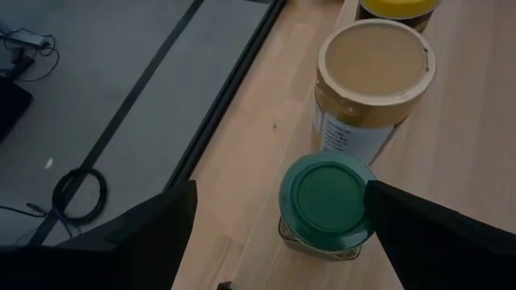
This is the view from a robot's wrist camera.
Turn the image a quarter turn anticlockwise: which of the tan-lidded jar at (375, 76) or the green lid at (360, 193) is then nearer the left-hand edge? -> the tan-lidded jar
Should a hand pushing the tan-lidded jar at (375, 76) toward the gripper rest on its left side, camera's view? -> no
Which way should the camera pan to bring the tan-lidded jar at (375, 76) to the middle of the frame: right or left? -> right
